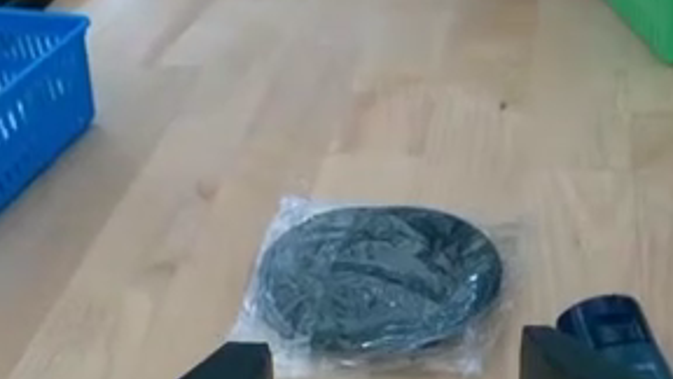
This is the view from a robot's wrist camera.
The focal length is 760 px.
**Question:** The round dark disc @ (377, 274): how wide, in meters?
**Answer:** About 0.094 m.

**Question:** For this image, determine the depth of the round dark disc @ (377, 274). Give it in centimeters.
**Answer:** Maybe 29.7 cm.

